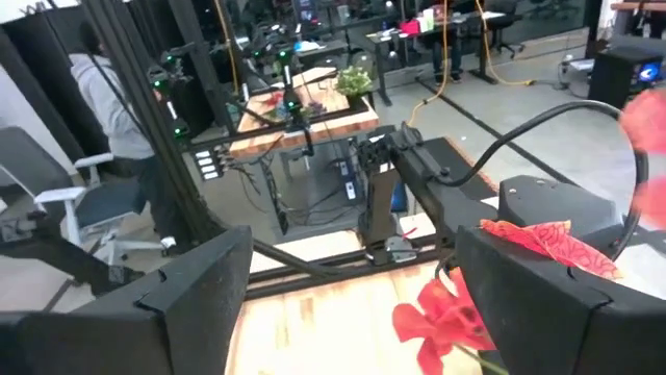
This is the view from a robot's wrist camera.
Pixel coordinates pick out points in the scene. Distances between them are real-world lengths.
**Question:** Can you estimate how far the point at column 384, row 150 is from the point at column 313, row 130?
**Answer:** ~126 cm.

**Question:** does the point at column 376, row 22 sit further than 200 cm away from the lens
Write 1 for yes and 0 for no.
**Answer:** 1

**Question:** I'd like the distance from the camera to the point at column 439, row 215.
**Answer:** ~35 cm.

**Question:** Give me the depth of the point at column 384, row 150.
**Answer:** ~48 cm.

